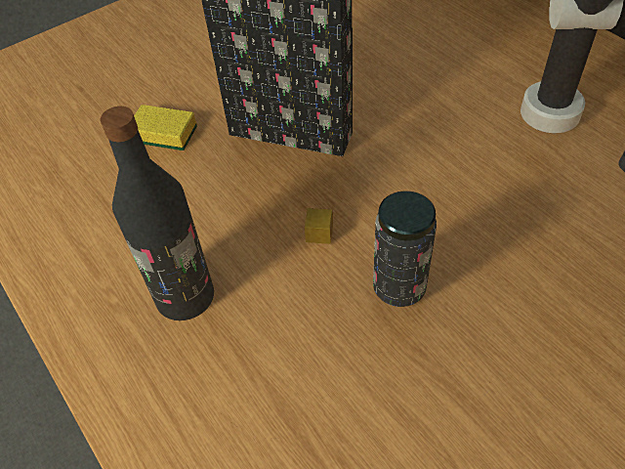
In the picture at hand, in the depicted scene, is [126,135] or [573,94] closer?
[126,135]

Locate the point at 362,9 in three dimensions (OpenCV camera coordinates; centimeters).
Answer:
(9.3, -41.6, 119.6)

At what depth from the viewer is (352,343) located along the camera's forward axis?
0.774 meters

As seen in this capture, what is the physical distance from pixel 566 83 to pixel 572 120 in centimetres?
6.3

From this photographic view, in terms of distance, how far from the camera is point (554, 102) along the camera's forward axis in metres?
0.947

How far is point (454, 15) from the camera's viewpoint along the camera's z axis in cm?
117.0

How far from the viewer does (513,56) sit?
42.91 inches

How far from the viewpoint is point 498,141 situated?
96.9 centimetres

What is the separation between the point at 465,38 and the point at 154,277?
71.0 centimetres

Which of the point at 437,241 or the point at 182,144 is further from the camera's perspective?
the point at 182,144

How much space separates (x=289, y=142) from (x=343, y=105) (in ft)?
0.393

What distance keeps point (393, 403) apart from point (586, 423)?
0.208 meters

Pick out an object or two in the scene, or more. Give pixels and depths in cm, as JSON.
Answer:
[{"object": "jar", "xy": [403, 247], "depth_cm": 69.9}, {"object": "bottle", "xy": [156, 224], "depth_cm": 65.9}, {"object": "block", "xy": [318, 226], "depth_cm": 84.3}, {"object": "sponge", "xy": [165, 126], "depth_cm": 98.2}]

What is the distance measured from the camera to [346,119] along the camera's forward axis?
931 millimetres

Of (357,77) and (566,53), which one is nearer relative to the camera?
(566,53)

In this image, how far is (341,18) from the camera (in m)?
0.782

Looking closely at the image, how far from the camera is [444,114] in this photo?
1.010 meters

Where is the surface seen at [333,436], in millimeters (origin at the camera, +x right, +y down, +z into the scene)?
(23, 220, 706)
